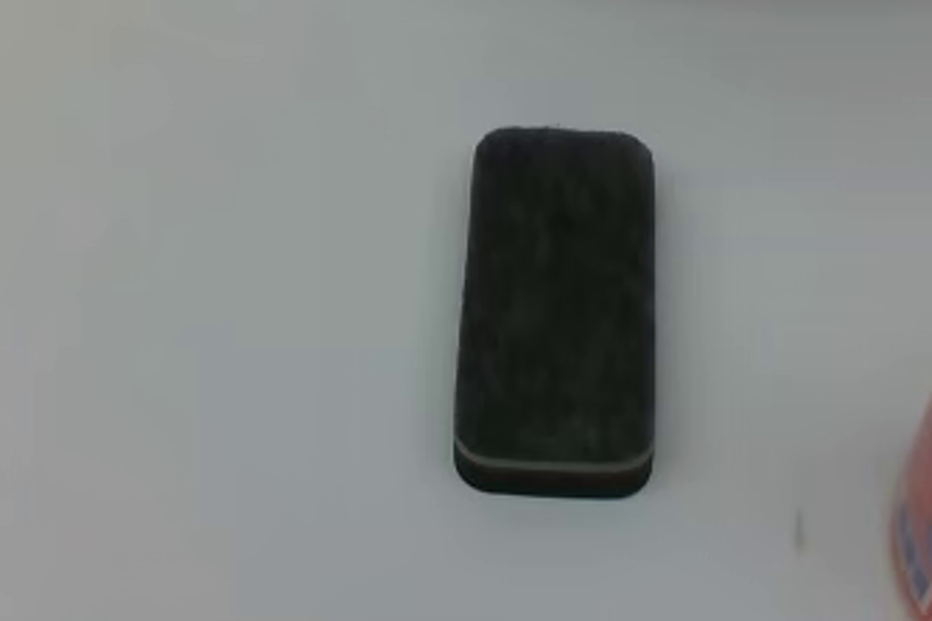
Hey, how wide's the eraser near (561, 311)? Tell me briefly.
I'd estimate 4.9 cm.
